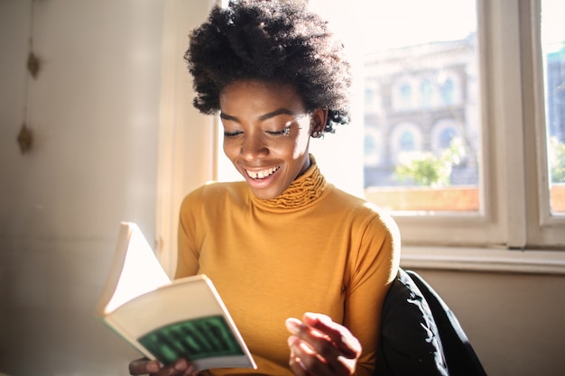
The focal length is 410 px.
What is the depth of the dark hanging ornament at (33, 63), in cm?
164.6
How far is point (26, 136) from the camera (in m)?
1.638
